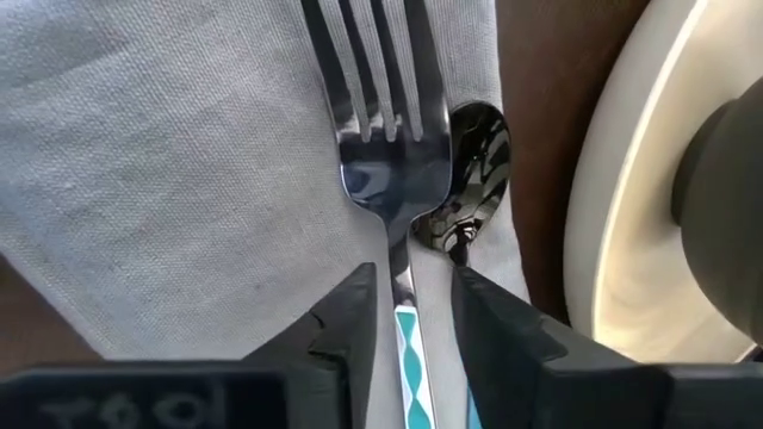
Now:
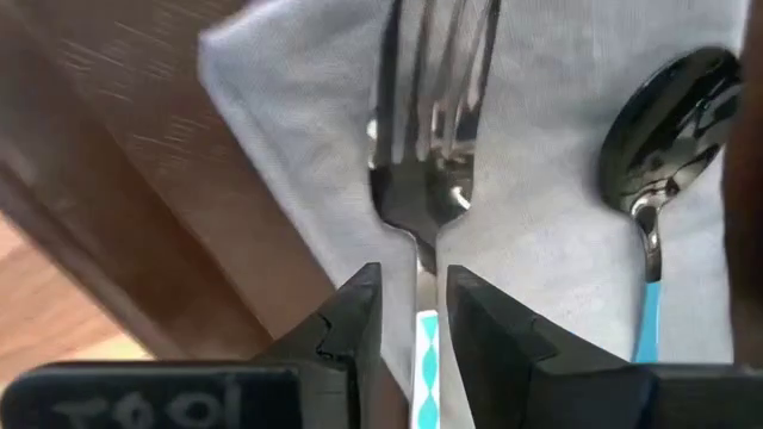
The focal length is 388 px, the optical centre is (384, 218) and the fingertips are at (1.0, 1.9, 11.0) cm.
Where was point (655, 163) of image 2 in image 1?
[455, 206]
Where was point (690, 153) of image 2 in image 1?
[480, 196]
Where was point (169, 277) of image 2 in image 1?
out of view
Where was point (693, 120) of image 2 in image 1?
[477, 169]
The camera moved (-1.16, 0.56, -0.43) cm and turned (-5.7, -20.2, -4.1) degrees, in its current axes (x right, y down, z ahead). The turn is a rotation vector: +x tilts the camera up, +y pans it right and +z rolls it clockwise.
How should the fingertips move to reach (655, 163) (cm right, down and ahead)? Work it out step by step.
Match in image 1: (455, 206)
Lens distortion: small, but there's too little parallax to triangulate reliably
Depth by eye ≈ 10.4 cm
Right of the camera = (x - centre x) * depth / focal length = (655 - 384) * 10.4 / 388 = 7.3 cm
Down from the camera = (y - centre y) * depth / focal length = (163 - 218) * 10.4 / 388 = -1.5 cm
Offset = (right, down, depth) - fingertips = (7.3, -1.5, 10.4) - (1.0, 1.9, 11.0) = (6.3, -3.4, -0.6) cm
Would closing now pinch that exact spot? no
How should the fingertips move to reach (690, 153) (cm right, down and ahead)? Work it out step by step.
Match in image 1: (480, 196)
Lens distortion: small, but there's too little parallax to triangulate reliably
Depth by eye ≈ 10.2 cm
Right of the camera ≈ 8.2 cm
Down from the camera ≈ -1.7 cm
Offset = (right, down, depth) - fingertips = (8.2, -1.7, 10.2) - (1.0, 1.9, 11.0) = (7.2, -3.6, -0.8) cm
Would closing now pinch that exact spot? no
